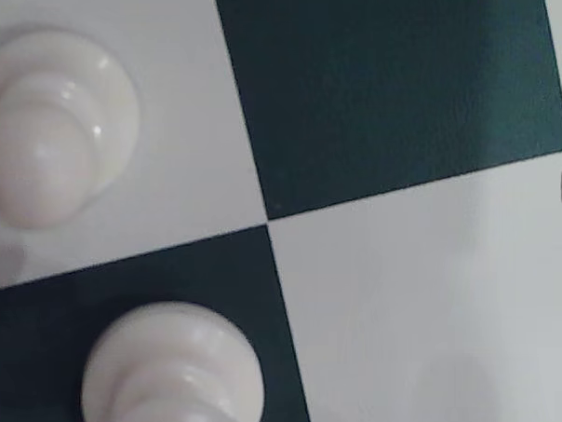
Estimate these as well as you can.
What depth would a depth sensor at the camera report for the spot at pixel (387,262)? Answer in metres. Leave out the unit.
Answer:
0.135
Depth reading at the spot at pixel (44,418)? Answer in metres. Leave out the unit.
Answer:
0.134
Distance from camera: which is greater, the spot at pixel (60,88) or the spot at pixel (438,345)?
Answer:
spot at pixel (438,345)
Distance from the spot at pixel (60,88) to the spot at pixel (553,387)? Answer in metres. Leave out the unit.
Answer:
0.072
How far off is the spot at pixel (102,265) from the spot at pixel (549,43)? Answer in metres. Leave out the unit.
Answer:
0.058
